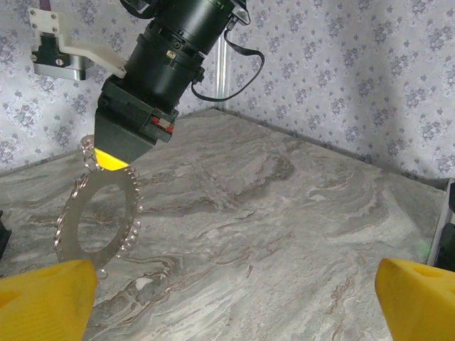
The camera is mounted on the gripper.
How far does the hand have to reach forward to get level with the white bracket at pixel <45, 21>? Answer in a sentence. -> In the pointing direction, the distance still to close between the jaws and the white bracket at pixel <45, 21> is 16 cm.
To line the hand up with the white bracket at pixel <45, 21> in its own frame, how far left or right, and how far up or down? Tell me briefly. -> It's 14 cm to the left and 8 cm up.
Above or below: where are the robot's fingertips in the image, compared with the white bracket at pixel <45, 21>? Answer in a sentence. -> In the image, the robot's fingertips are below the white bracket at pixel <45, 21>.
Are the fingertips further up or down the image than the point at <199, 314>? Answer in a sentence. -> The fingertips are further up in the image.
